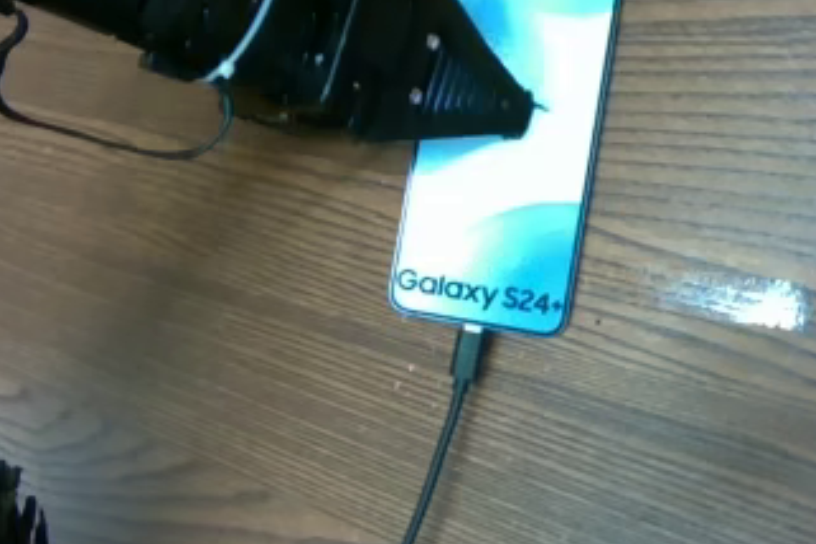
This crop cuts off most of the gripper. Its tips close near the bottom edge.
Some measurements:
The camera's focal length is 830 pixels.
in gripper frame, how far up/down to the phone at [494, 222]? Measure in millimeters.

Down by 78 mm.

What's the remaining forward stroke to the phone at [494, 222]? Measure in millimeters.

256 mm.

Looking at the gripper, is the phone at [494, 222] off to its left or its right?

Right.

